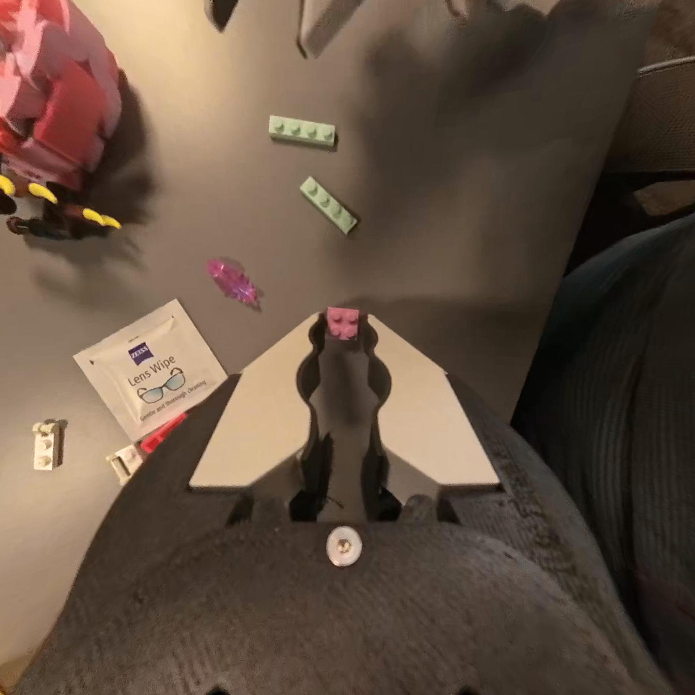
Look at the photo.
What depth would a depth sensor at the camera report for the white wipe packet at (150, 363)? Roughly is fine. Use a full sentence.
Answer: The depth at the white wipe packet at (150, 363) is 14 centimetres.
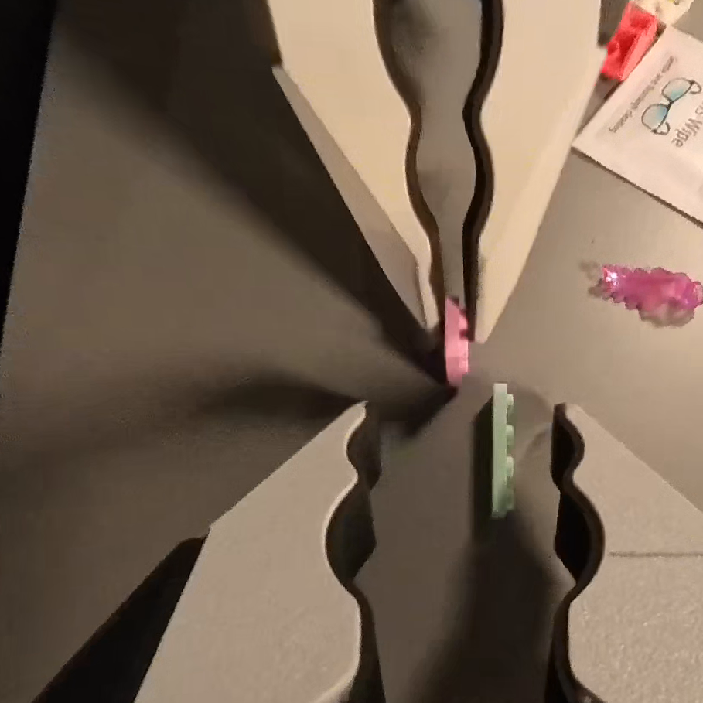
What depth would a depth sensor at the camera report for the bench at (175, 334)? Roughly is fine. Use a full sentence.
Answer: The depth at the bench at (175, 334) is 18 centimetres.
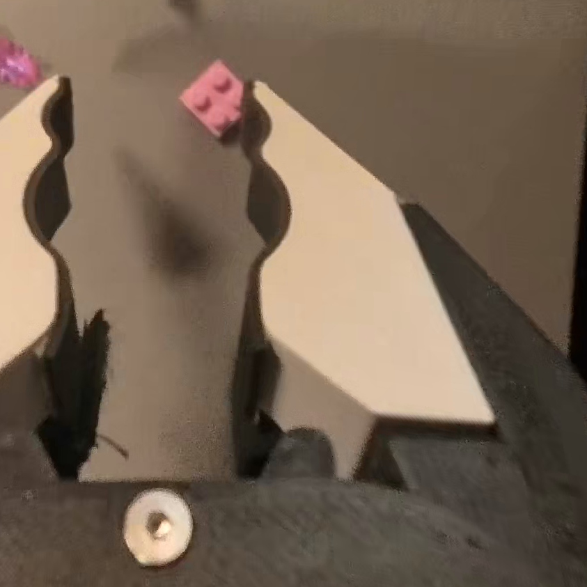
What depth would a depth sensor at the camera report for the point at (320, 398)? Roughly is fine. Use a full sentence.
Answer: The depth at the point at (320, 398) is 7 centimetres.
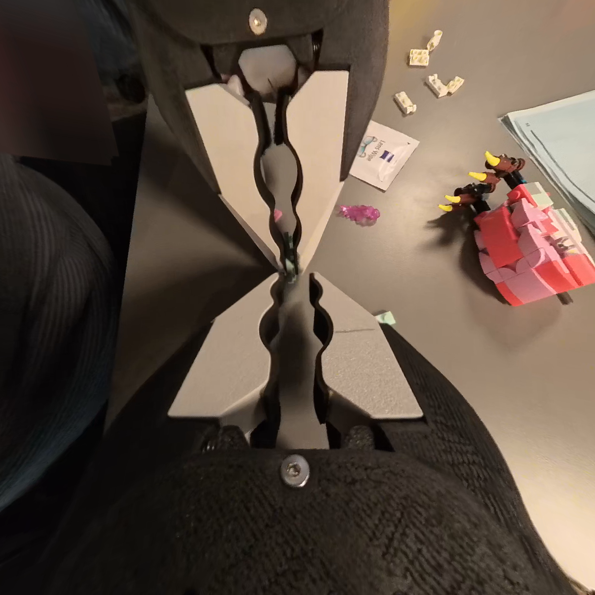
What depth would a depth sensor at the camera report for the grey worktop at (459, 347)? Roughly is fine. Use a full sentence.
Answer: The depth at the grey worktop at (459, 347) is 15 centimetres.
